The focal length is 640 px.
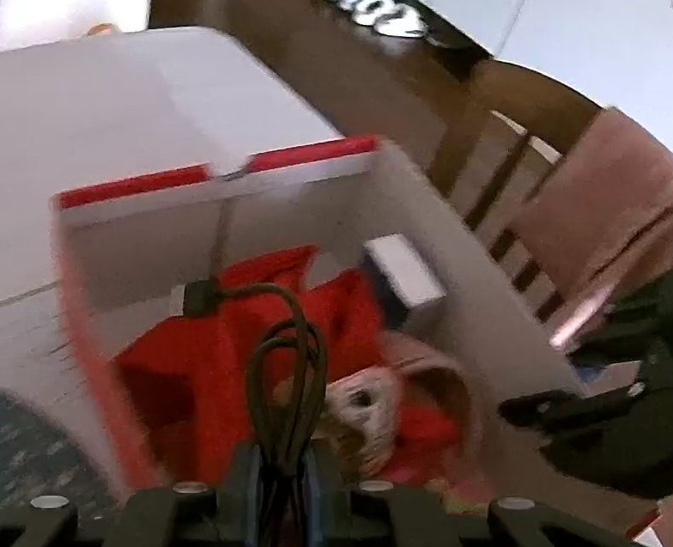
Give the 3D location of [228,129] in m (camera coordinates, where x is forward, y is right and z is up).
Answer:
(0.545, -0.092, 0.126)

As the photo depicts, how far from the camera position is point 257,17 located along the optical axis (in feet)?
7.307

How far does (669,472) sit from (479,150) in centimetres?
188.2

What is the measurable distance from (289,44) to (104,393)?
2046 millimetres

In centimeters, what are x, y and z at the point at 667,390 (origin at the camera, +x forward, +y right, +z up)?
(23.4, 13.6, -4.6)

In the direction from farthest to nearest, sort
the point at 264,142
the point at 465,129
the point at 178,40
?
1. the point at 465,129
2. the point at 178,40
3. the point at 264,142

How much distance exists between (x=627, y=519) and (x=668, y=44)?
5.685 ft

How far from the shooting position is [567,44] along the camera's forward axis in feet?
6.102

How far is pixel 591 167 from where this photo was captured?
0.693m

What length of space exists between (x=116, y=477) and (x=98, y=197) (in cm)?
15.2

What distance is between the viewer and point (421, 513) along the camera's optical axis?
0.299 feet

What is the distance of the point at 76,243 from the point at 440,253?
0.688 ft

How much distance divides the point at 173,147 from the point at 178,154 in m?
0.010

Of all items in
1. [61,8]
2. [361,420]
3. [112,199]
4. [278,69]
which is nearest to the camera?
[361,420]

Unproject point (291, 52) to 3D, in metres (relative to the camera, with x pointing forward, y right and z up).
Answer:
(2.100, -0.144, 0.752)

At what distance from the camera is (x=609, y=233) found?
0.683 m

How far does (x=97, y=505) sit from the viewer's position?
31.2cm

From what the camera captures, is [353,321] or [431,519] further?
[353,321]

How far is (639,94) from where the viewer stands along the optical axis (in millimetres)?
1737

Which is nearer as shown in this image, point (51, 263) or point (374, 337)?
point (374, 337)

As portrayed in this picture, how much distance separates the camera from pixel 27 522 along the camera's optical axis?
79 mm

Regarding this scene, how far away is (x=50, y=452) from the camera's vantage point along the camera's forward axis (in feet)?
1.061

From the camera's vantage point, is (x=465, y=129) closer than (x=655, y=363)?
No
